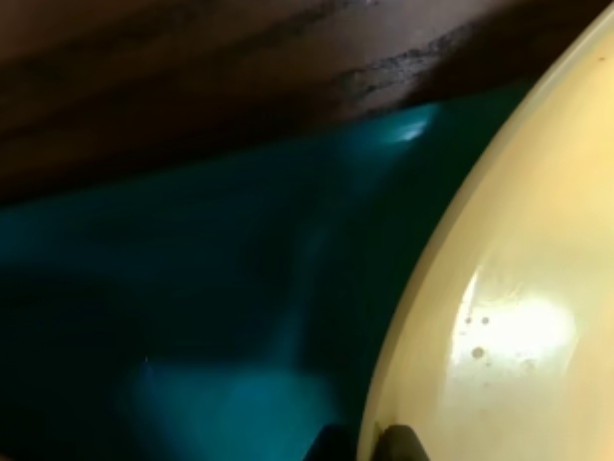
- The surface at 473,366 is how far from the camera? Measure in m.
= 0.098
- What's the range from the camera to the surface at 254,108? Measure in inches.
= 4.1
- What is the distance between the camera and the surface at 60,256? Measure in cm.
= 10.5
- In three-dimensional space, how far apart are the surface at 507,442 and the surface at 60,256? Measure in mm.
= 77
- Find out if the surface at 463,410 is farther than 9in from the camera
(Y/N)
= N
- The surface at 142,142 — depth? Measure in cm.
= 10.5
